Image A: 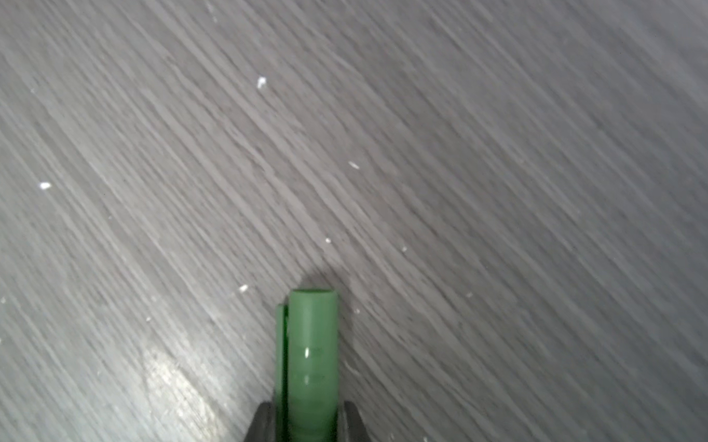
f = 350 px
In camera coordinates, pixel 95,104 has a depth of 4 in.
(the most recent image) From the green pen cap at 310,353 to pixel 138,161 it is 3 in.
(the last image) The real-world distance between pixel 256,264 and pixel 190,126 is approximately 2 in.
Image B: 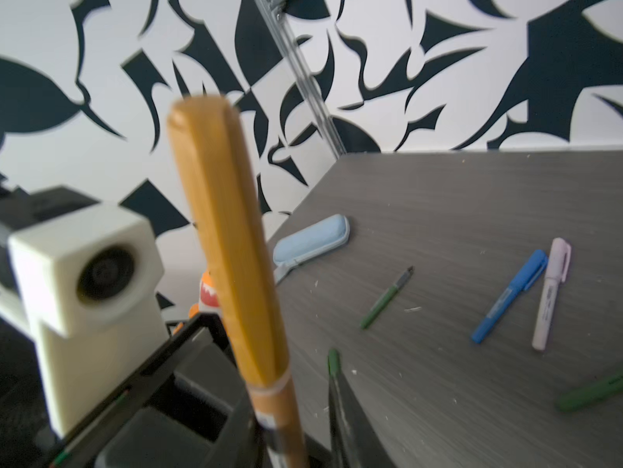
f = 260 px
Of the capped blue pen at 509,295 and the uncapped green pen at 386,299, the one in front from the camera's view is the capped blue pen.
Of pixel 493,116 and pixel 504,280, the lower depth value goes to pixel 504,280.
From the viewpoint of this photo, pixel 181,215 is 25 in away.
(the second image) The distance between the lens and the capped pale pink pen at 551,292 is 12 in.
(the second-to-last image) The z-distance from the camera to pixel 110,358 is 4 in.
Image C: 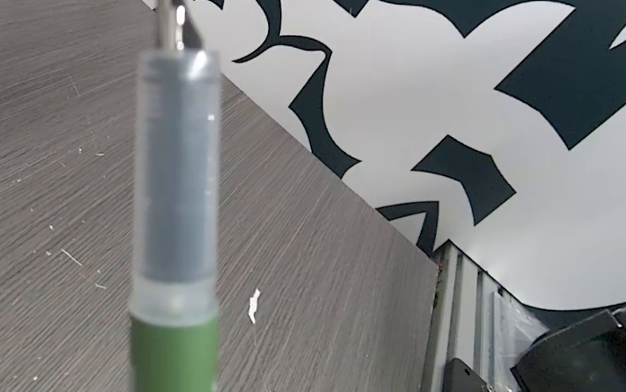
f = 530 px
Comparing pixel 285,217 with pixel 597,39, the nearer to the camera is pixel 285,217.
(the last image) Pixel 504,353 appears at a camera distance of 25 in.
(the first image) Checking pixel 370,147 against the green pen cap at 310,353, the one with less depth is the green pen cap at 310,353.
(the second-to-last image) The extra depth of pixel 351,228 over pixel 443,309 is 9 in.
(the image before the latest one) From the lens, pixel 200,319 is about 6 in away.
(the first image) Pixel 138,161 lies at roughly 4 in from the camera.
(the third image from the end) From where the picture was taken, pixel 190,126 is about 4 in away.
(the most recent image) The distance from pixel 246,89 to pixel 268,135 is 5 in.
